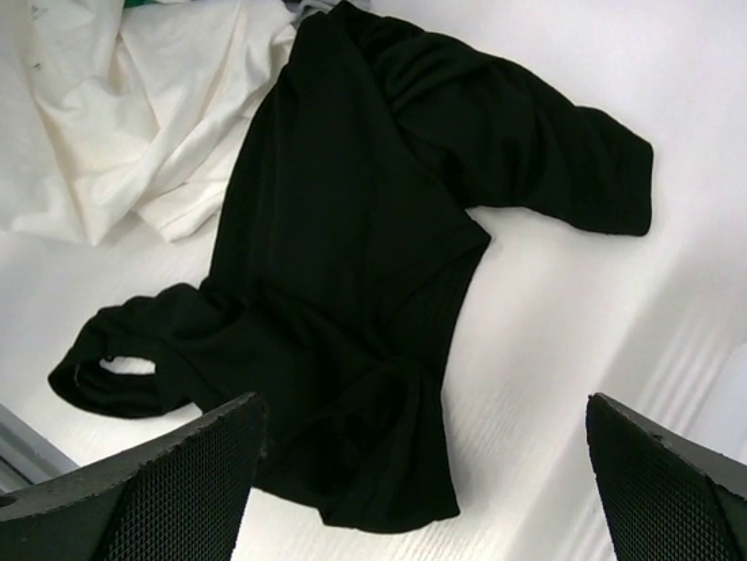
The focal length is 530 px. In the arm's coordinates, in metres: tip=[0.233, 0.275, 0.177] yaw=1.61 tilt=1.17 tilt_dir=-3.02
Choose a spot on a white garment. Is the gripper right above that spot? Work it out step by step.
White garment: at (128, 107)
Where the gripper would land: (482, 447)
Offset right in the image ≈ -0.221 m
Offset up in the image ≈ 0.218 m
Image right, in the arm's axes = (cos(yaw), sin(yaw)) = (cos(1.61), sin(1.61)) = (-0.039, 0.999)
Image up, in the arm's axes = (-sin(yaw), cos(yaw)) = (-0.999, -0.039)
Move = offset right · image right + offset up · image up = -0.221 · (-0.039, 0.999) + 0.218 · (-0.999, -0.039) = (-0.209, -0.229) m
Goal = tip + move = (0.233, 0.275) + (-0.209, -0.229) = (0.024, 0.046) m
Length of the move = √((-0.209)² + (-0.229)²) = 0.310 m
Lined up (within 0.02 m)? 0.310 ≥ 0.02, so no
